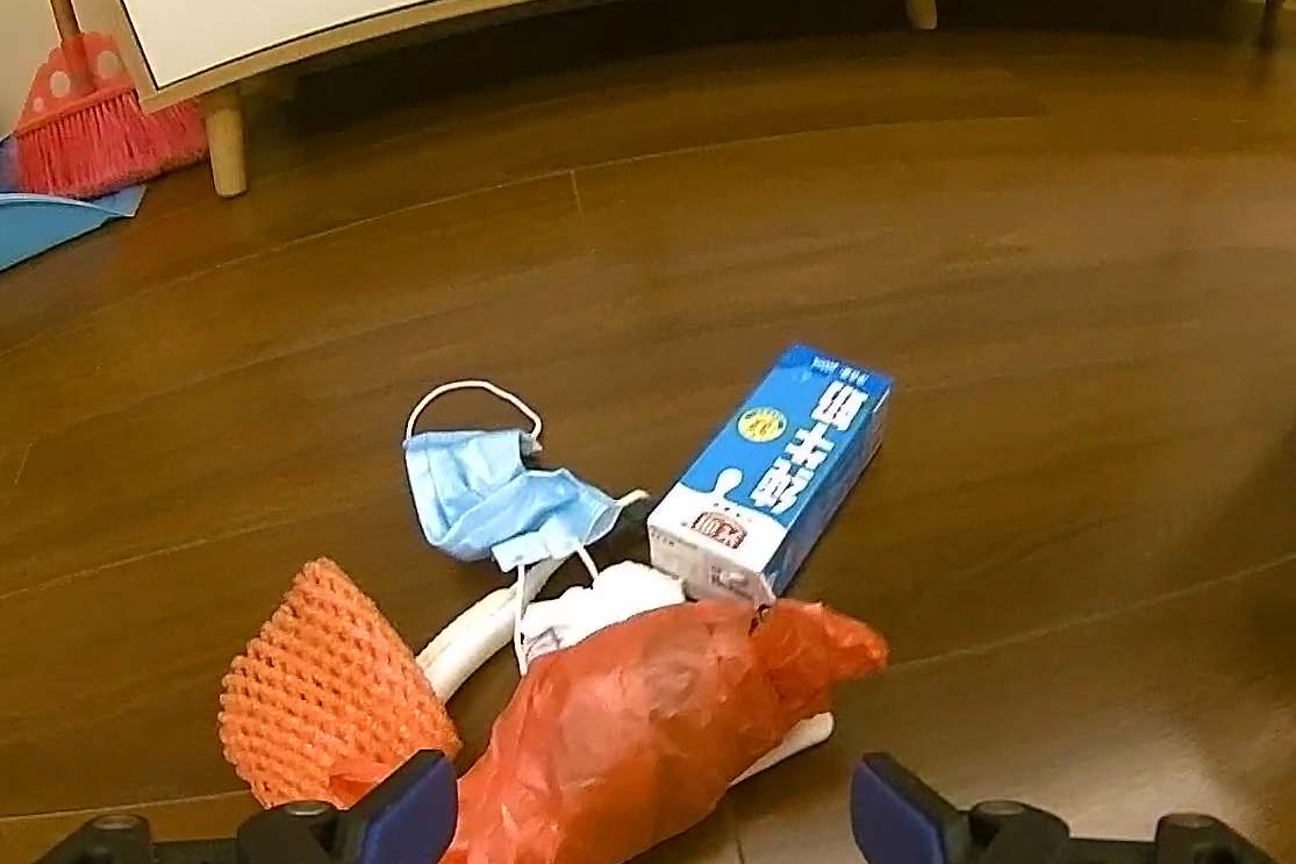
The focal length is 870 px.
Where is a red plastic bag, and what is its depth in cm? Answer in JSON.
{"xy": [623, 733], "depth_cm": 25.1}
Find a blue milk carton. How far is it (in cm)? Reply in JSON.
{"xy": [759, 497], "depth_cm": 33.3}
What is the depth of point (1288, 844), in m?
0.261
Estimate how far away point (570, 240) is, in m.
0.531
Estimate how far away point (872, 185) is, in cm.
54.1
